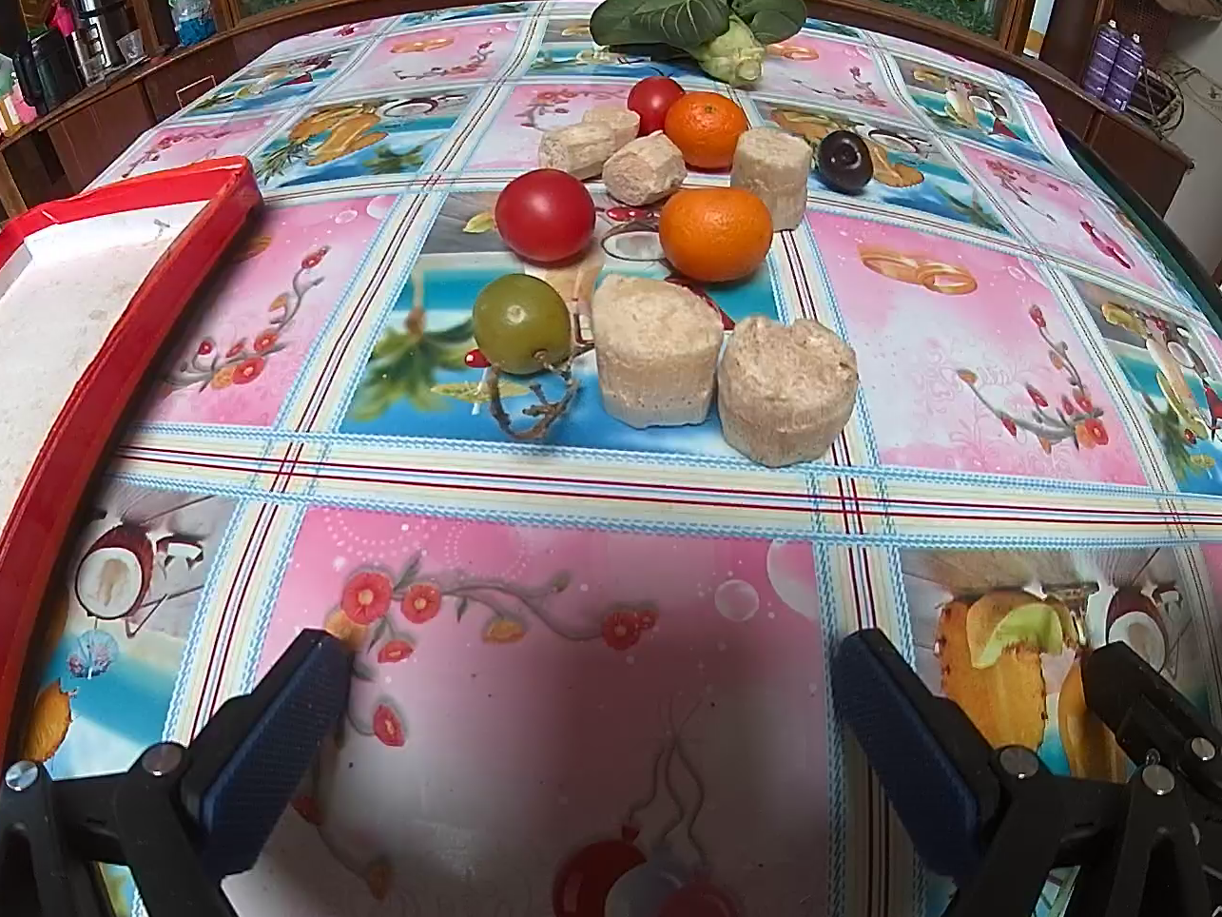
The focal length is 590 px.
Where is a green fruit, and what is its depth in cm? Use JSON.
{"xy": [521, 322], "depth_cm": 14.0}
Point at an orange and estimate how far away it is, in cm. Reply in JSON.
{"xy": [717, 232], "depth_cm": 15.6}
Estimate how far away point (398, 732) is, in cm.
10.2
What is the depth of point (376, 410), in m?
0.150
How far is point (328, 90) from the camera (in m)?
0.326
